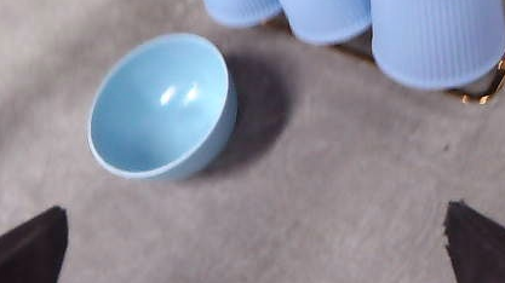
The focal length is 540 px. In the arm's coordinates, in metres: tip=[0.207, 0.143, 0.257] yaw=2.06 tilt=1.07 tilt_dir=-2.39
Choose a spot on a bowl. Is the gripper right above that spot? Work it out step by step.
Bowl: pixel (164, 107)
Going straight down, the gripper lands: below the picture
Gap right in the picture ≈ -0.179 m
Gap up in the picture ≈ 0.211 m
Picture right, in the arm's axes = (cos(yaw), sin(yaw)) = (cos(2.06), sin(2.06)) = (-0.470, 0.883)
Picture up, in the arm's axes = (-sin(yaw), cos(yaw)) = (-0.883, -0.470)
Move = gap right * picture right + gap up * picture up = -0.179 * (-0.470, 0.883) + 0.211 * (-0.883, -0.470) = (-0.102, -0.257) m
Target = tip + move = (0.207, 0.143) + (-0.102, -0.257) = (0.105, -0.114) m
Distance to move = sqrt((-0.102)^2 + (-0.257)^2) = 0.277 m
Lined up (within 0.02 m)? 0.277 >= 0.02, so no
